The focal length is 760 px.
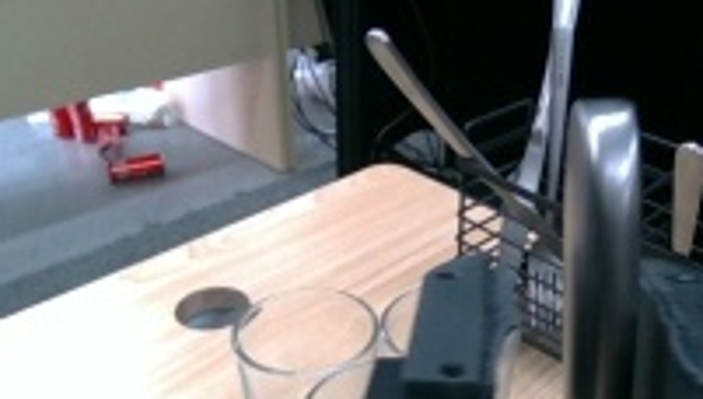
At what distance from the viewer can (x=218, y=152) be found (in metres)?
2.33

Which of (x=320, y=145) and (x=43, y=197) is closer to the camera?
(x=43, y=197)

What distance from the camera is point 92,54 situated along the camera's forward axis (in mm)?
1761

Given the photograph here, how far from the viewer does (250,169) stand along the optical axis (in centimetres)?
223.3

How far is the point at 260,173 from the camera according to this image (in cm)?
220.4

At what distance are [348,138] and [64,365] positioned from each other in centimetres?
129.5

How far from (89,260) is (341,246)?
1345mm

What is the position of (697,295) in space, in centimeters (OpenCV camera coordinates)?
(4.2, 1.1, 8.6)

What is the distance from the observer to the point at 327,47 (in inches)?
98.80

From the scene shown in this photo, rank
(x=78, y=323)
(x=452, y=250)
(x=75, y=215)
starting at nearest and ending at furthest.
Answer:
(x=78, y=323), (x=452, y=250), (x=75, y=215)

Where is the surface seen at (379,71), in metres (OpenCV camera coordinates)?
(0.069, -0.274, 1.700)

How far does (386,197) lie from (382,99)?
107.9cm

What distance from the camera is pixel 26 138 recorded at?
7.964 feet

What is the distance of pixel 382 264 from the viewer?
582mm

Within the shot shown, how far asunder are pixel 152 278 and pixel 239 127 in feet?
5.83

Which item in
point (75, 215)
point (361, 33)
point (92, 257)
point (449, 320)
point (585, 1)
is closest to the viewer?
point (449, 320)

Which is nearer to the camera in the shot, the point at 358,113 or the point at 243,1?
the point at 358,113

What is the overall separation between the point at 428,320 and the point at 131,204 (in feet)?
6.69

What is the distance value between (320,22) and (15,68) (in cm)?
76.4

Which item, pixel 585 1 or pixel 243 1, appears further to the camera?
pixel 243 1

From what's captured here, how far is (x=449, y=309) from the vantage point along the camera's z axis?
0.299 ft

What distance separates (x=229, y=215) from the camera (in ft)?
6.55

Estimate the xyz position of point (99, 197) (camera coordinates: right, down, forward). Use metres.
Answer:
(-0.624, 0.003, 2.093)
